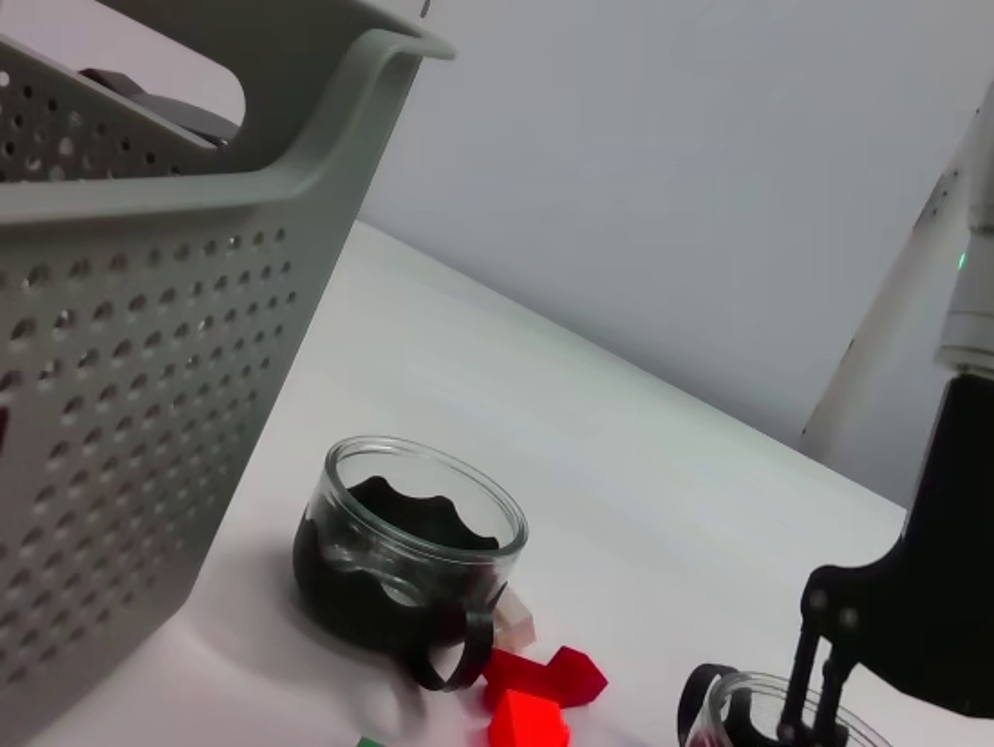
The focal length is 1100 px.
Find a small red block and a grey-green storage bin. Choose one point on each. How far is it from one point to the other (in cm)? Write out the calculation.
Small red block: pixel (525, 715), depth ≈ 35.0 cm
Grey-green storage bin: pixel (167, 259), depth ≈ 22.4 cm
Difference in the image plane ≈ 15.3 cm
Depth difference = 35.0 - 22.4 = 12.6 cm
Total distance = sqrt(difference in the image plane^2 + depth difference^2) = sqrt(15.3^2 + 12.6^2) = 19.8 cm
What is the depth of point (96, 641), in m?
0.283
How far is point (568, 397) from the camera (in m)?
0.699
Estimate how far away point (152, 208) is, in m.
0.196
